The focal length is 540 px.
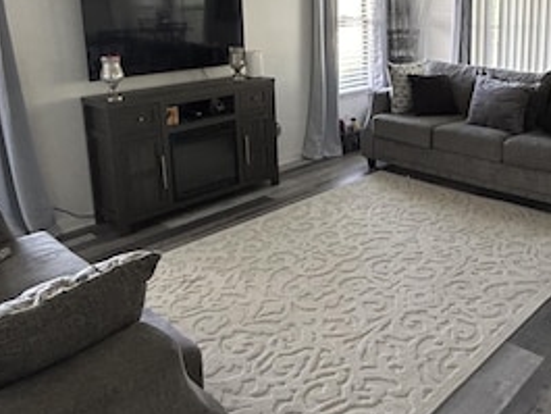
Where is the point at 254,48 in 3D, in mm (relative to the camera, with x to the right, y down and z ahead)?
(-164, -1373, 4559)

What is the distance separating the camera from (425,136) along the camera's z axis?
13.4 feet

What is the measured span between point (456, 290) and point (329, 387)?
3.00 feet

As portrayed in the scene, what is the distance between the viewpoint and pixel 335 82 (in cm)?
501

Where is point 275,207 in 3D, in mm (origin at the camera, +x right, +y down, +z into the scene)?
(27, -28, 4018)

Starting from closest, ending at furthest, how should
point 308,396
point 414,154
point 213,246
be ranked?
point 308,396 < point 213,246 < point 414,154

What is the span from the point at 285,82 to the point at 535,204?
94.2 inches

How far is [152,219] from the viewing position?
13.0ft

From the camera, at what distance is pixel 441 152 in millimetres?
4033

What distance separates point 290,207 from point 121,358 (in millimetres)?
2679

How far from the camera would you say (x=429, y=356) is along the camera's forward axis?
91.2 inches

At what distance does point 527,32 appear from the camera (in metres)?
4.62

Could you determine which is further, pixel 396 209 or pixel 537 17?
pixel 537 17

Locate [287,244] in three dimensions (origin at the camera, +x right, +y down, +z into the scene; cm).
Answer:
(10, 20, 338)

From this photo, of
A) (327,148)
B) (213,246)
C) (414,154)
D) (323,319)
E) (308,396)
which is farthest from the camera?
(327,148)

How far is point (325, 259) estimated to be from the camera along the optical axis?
316 cm

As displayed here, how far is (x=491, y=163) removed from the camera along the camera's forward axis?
3723mm

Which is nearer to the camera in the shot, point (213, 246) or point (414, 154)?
point (213, 246)

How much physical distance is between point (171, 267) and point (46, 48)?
1.65m

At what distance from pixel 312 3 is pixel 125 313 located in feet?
13.1

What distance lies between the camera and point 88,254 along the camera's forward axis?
11.7 feet

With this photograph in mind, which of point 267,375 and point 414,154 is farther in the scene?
point 414,154

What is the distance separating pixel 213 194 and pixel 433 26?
303 centimetres
